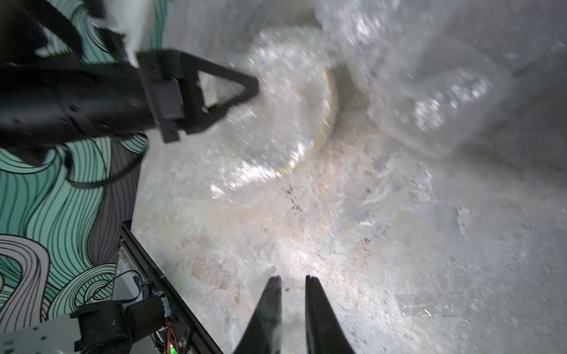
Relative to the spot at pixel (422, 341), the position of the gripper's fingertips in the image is higher.
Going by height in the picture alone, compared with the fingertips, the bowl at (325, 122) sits higher.
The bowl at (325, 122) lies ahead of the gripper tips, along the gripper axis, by 4.5in.
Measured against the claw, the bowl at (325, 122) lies right.
